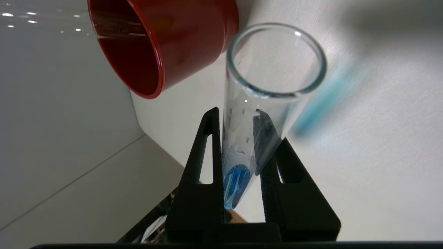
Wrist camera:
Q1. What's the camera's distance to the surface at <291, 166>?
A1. 9.0 centimetres.

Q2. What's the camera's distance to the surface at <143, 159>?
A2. 60.4 centimetres.

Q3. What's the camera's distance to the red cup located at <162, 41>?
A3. 13.3 centimetres.

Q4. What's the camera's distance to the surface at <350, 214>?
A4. 21.7 centimetres.

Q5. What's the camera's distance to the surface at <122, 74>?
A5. 18.7 centimetres.

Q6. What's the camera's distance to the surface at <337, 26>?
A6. 14.3 centimetres.

